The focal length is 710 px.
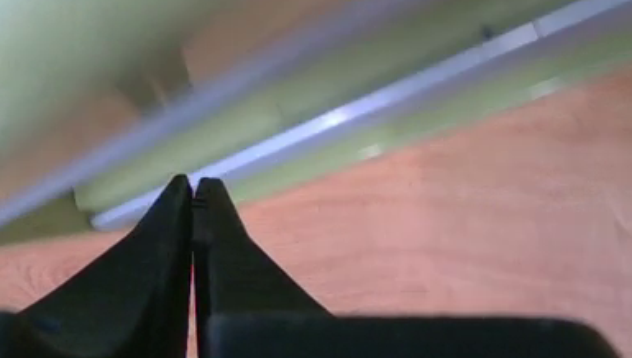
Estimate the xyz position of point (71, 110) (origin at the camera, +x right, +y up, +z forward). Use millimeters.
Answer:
(-33, 9, 92)

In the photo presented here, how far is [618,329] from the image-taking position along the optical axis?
20.7cm

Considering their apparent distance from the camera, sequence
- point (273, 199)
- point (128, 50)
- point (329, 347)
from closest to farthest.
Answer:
1. point (329, 347)
2. point (128, 50)
3. point (273, 199)

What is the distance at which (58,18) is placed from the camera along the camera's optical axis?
7.4 cm

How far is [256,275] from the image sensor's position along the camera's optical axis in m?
0.093

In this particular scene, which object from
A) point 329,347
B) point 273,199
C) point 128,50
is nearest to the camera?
point 329,347

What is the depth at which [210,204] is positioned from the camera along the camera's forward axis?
12.5 cm

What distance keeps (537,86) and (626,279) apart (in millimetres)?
57

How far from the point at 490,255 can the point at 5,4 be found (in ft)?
0.602

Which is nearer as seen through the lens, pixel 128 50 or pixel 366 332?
pixel 366 332

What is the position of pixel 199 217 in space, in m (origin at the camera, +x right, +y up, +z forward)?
(-0.019, -0.006, 0.116)

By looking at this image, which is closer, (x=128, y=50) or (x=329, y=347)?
(x=329, y=347)

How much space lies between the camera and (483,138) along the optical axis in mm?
228

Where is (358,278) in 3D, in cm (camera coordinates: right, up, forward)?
(1.4, -3.6, 26.7)

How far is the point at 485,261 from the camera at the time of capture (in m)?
0.232

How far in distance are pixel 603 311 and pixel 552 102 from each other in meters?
0.059

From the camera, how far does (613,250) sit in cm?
20.6

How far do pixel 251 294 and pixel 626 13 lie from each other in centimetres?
14.5

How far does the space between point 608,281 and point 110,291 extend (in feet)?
0.526

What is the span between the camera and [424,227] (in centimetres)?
24.6

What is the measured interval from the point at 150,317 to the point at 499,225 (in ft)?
0.548

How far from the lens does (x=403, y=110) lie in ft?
0.774
